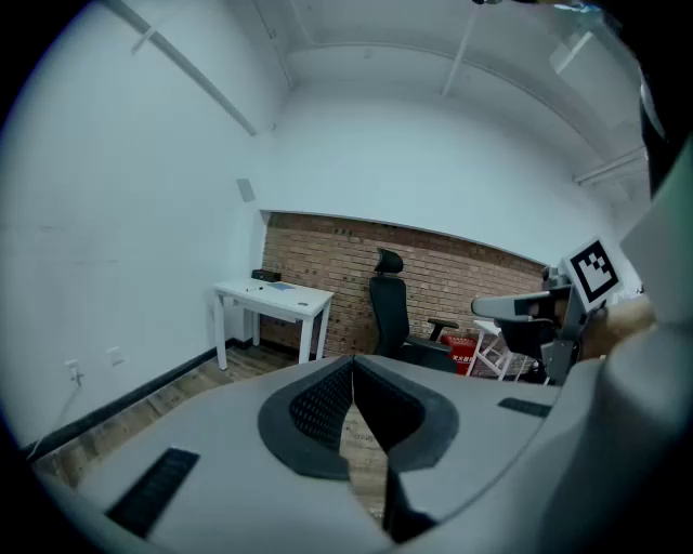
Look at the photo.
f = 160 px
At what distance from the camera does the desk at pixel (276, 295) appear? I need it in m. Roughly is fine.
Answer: 1.1
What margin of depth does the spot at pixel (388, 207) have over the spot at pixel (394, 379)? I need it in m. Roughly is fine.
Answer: 1.2
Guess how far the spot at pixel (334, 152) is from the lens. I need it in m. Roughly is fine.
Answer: 1.3
